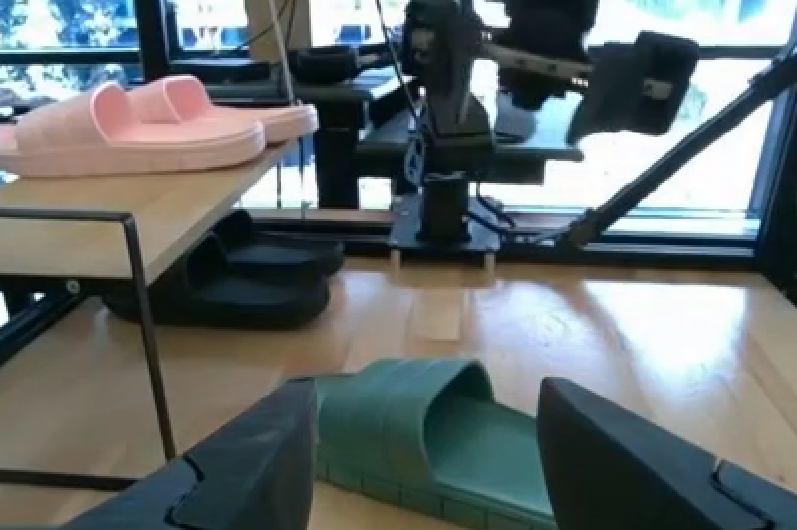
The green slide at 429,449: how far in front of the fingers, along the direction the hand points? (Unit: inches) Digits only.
9.4
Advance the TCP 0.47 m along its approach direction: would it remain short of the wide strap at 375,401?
no
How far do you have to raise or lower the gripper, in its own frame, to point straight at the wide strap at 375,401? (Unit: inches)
5.3 down
